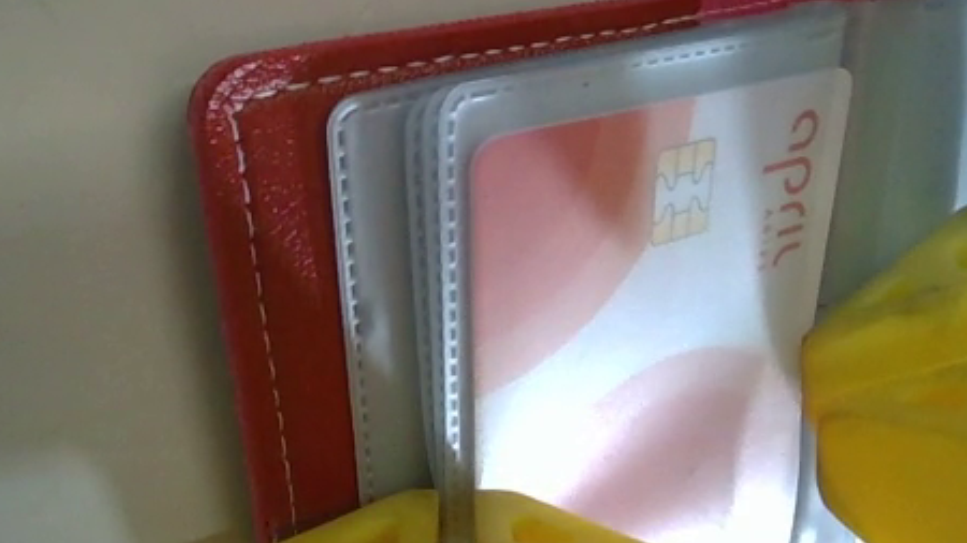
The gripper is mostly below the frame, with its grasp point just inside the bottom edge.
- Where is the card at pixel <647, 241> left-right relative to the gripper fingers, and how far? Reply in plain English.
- That's 2cm right.
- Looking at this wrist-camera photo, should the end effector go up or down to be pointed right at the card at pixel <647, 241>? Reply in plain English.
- Shift up, then it points at the card at pixel <647, 241>.
